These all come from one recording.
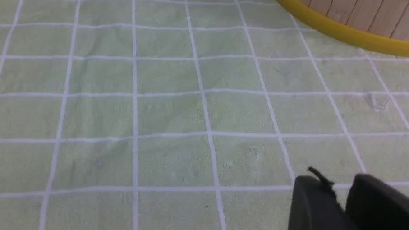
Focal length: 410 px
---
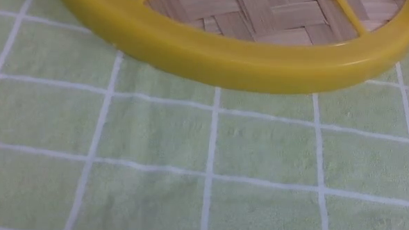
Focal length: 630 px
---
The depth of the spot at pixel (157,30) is 28.8 cm.
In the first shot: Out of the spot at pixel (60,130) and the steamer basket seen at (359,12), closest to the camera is the spot at pixel (60,130).
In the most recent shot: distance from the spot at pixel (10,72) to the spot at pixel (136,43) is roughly 5.5 cm
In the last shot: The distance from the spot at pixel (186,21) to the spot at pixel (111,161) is 7.9 cm.
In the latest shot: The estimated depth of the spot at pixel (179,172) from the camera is 25.6 cm.
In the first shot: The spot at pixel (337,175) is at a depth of 25.8 cm.
